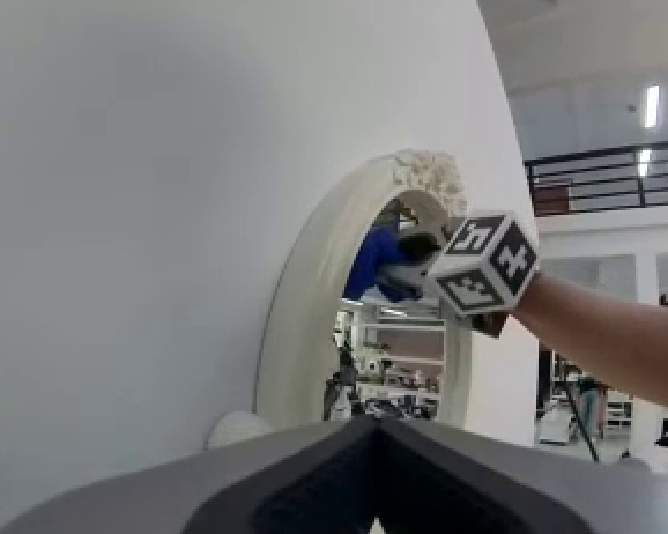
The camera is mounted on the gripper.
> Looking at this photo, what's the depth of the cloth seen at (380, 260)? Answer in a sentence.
Seen from the camera, the cloth seen at (380, 260) lies at a depth of 16.8 inches.
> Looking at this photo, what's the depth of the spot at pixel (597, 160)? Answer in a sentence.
Seen from the camera, the spot at pixel (597, 160) lies at a depth of 137.1 inches.
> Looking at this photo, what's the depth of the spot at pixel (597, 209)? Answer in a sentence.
Seen from the camera, the spot at pixel (597, 209) lies at a depth of 131.4 inches.
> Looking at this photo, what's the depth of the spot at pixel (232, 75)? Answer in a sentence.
Seen from the camera, the spot at pixel (232, 75) lies at a depth of 12.3 inches.
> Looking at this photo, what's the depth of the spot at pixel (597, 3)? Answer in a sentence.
Seen from the camera, the spot at pixel (597, 3) lies at a depth of 128.5 inches.
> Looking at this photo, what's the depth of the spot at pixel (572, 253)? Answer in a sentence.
Seen from the camera, the spot at pixel (572, 253) lies at a depth of 130.6 inches.
